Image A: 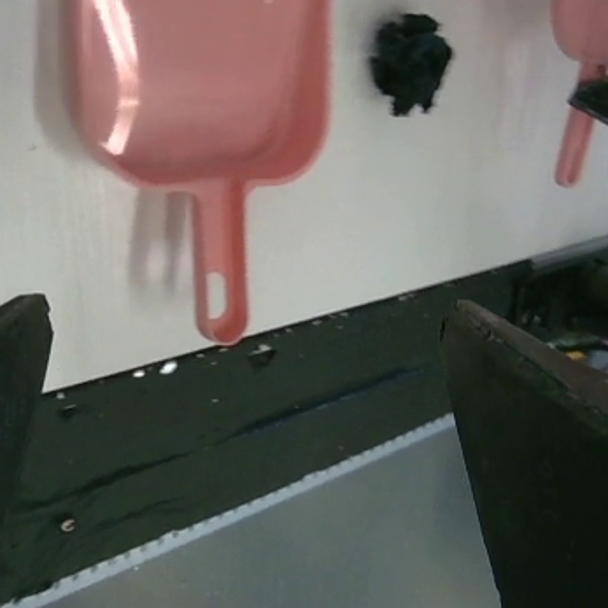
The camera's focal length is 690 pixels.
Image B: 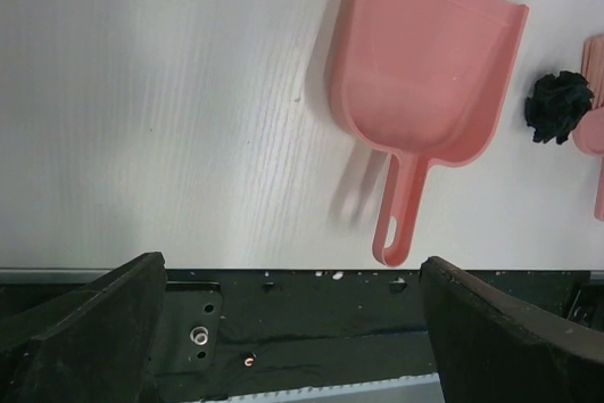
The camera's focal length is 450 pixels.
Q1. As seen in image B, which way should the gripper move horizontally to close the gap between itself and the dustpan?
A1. right

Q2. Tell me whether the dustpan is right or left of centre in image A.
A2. left

